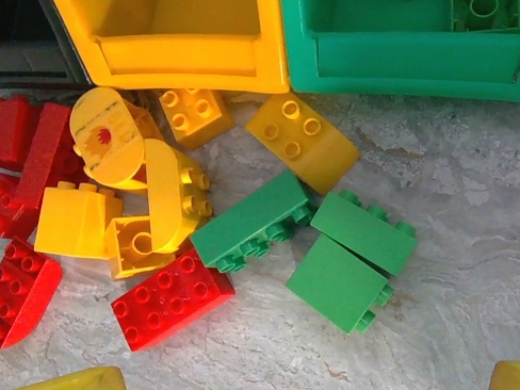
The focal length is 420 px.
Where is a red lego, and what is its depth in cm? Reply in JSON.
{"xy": [19, 291], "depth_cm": 25.0}
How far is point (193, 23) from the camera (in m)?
0.265
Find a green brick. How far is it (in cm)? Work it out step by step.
Location: (335, 280)
Edges: (304, 258), (369, 307)
Size in pixels = sqrt((369 - 304)**2 + (307 - 258)**2) = 81 px
Actual size ~ 3.8 cm
Depth = focal length * actual size / size in pixels = 420 * 3.8 / 81 = 19.7 cm
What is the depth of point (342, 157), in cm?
22.5
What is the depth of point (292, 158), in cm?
22.1
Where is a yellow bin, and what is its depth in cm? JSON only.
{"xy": [159, 19], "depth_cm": 27.1}
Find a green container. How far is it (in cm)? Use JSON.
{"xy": [362, 39], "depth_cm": 19.0}
